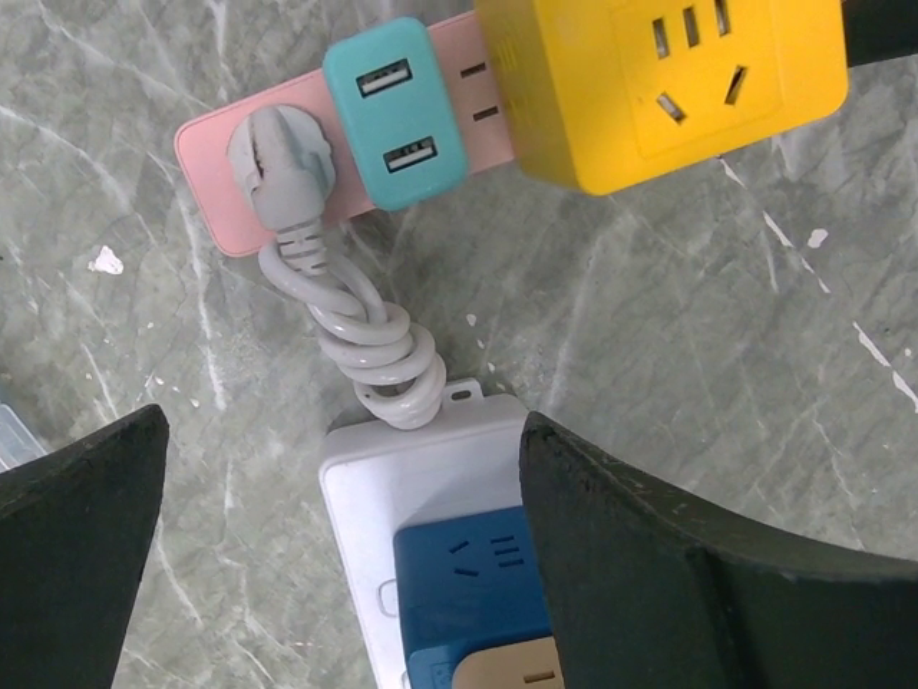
In photo terms, if a rope tied to the pink power strip at (202, 137) is pulled rightwards, does the pink power strip at (202, 137) move away from the centre or toward the centre? Format: JSON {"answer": "toward the centre"}
Suppose the robot spins its wrist half a turn around the camera's viewing axis. Would the teal adapter at (380, 65) then appear left or right of the pink power strip at (202, 137)? Format: JSON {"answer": "left"}
